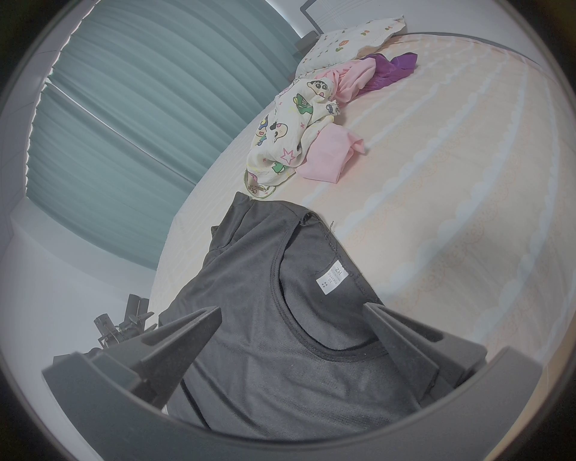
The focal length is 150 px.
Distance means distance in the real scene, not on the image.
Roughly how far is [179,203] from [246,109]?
117.2 cm

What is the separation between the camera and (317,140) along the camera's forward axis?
0.688 feet

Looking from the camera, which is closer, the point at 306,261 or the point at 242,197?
the point at 306,261

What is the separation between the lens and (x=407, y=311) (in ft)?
0.32

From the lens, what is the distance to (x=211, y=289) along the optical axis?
27.2 centimetres

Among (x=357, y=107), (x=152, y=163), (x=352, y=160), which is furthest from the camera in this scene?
(x=152, y=163)

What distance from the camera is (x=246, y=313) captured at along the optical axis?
7.67 inches

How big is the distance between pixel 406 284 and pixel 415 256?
0.085ft

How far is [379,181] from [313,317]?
0.17 metres

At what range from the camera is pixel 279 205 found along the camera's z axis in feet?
0.79

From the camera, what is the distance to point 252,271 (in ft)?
0.73

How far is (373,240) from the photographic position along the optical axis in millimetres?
140

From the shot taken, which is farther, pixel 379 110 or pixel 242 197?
pixel 242 197

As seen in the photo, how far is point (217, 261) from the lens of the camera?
0.946ft

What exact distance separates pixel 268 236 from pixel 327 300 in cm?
12.3

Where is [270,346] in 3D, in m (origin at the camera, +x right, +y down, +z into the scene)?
(-0.019, 0.129, 0.149)

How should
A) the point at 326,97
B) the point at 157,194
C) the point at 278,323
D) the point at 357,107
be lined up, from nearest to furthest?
the point at 278,323 → the point at 326,97 → the point at 357,107 → the point at 157,194

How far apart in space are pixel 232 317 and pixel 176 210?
1.79 m

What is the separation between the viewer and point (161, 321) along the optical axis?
0.37 m

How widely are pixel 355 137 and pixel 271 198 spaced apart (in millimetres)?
174

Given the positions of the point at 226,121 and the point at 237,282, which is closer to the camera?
the point at 237,282

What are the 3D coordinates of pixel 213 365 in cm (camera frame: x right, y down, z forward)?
(-11.8, 21.2, 18.4)

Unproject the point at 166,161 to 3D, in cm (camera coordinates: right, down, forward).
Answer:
(-113.6, -65.7, 115.3)
